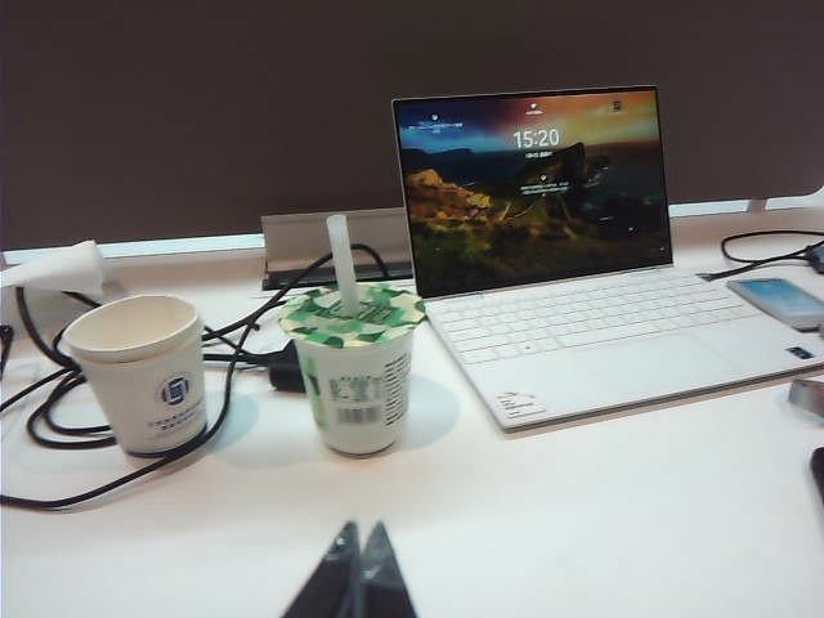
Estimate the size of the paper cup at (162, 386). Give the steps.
Actual span ≈ 10.1 cm
Endpoints: (112, 301), (192, 436)
Span in the image = sqrt((192 - 112)^2 + (436 - 301)^2) = 157 px
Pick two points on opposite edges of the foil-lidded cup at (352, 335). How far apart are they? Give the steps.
Actual span ≈ 8.0 cm
Endpoints: (280, 323), (411, 346)
Span in the image = sqrt((411 - 280)^2 + (346 - 323)^2) = 133 px
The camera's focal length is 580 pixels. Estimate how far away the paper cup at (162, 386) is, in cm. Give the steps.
Depth = focal length * actual span / span in the image = 580 * 10.1 / 157 = 37.3 cm
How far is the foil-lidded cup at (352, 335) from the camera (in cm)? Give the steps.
Depth = focal length * actual span / span in the image = 580 * 8.0 / 133 = 34.9 cm
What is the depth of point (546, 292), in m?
0.594
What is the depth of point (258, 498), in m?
0.356
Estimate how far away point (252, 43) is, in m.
0.636
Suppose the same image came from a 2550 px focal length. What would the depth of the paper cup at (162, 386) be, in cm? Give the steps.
Depth = focal length * actual span / span in the image = 2550 * 10.1 / 157 = 164.0 cm
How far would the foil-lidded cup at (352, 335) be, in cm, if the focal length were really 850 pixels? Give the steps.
Depth = focal length * actual span / span in the image = 850 * 8.0 / 133 = 51.1 cm
